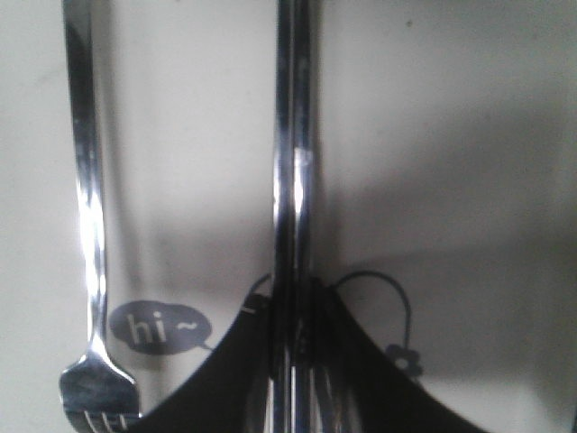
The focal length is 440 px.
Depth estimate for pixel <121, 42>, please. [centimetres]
Looks like 11.4 centimetres.
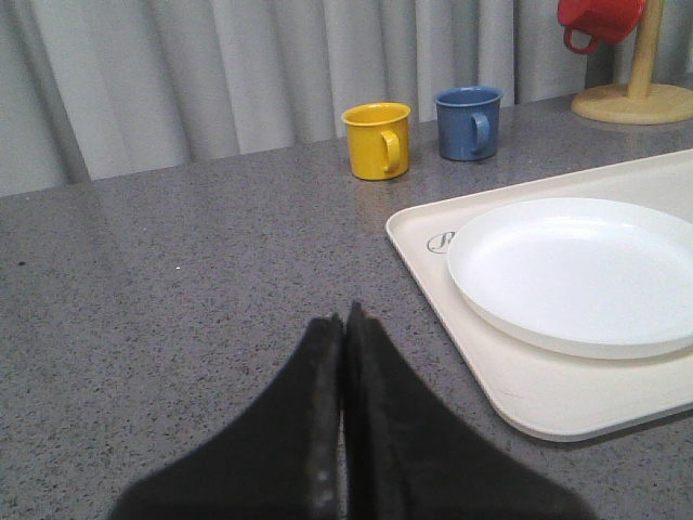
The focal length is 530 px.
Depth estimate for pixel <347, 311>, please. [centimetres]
Looks like 39.8 centimetres.
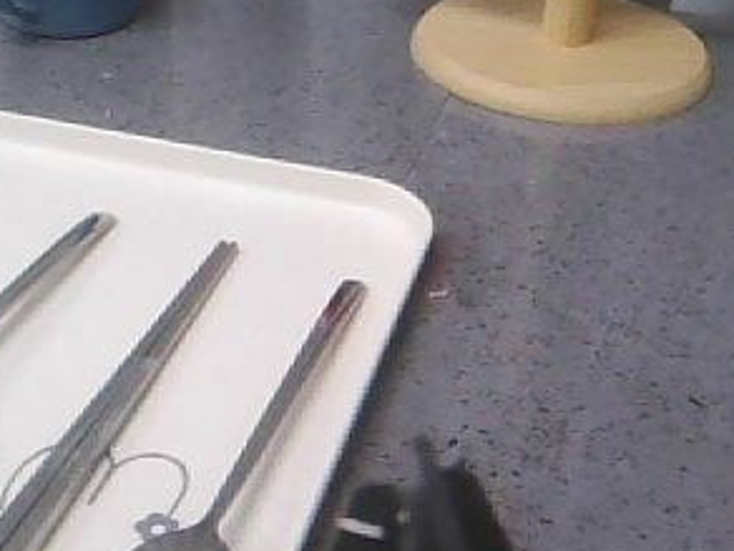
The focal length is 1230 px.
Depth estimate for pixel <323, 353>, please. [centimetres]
Looks like 40.0 centimetres.
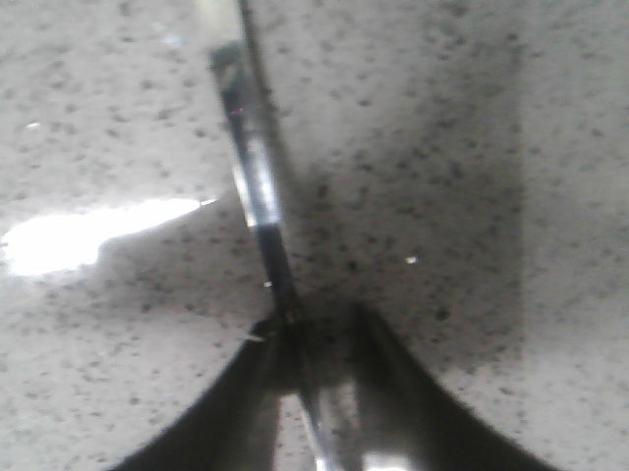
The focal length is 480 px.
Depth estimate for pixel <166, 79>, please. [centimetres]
Looks like 10.3 centimetres.
